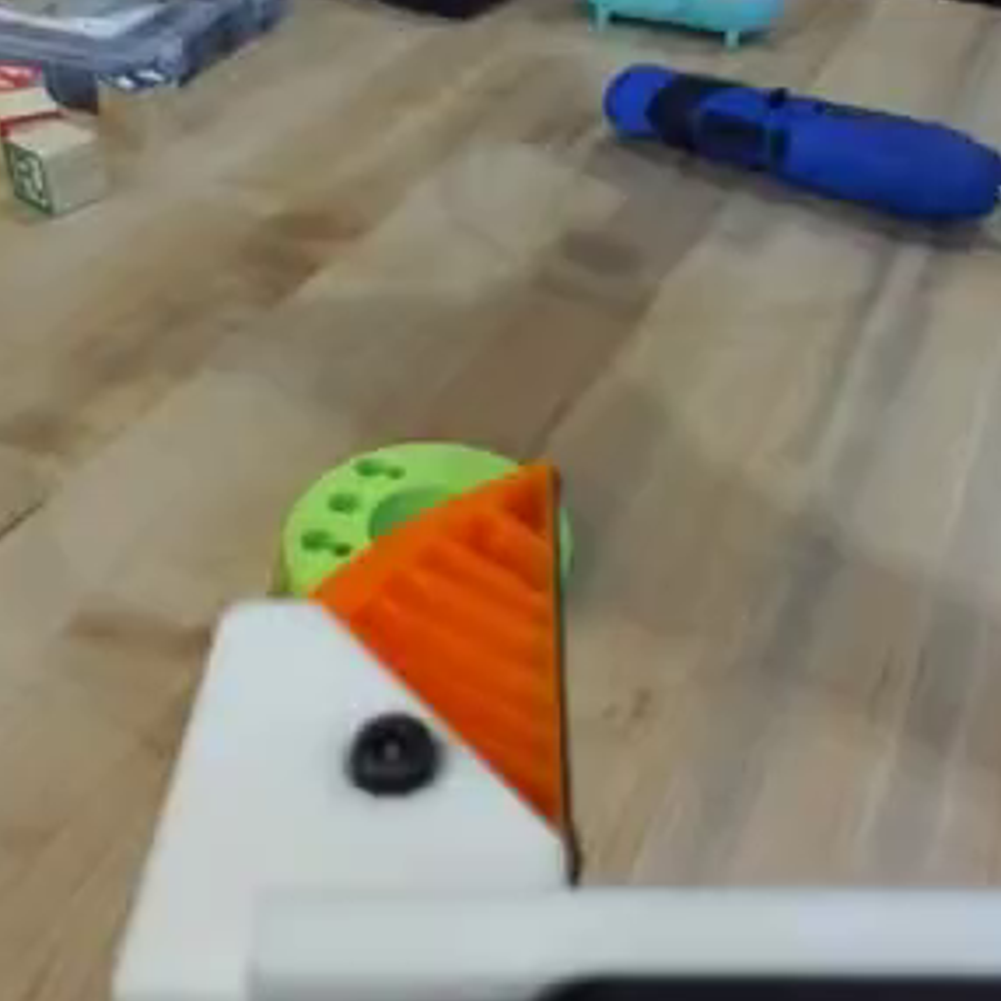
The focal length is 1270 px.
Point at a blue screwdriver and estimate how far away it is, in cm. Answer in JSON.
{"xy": [897, 162], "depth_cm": 60.3}
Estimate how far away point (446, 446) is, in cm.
46.0
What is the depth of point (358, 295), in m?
0.537
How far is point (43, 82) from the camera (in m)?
0.615
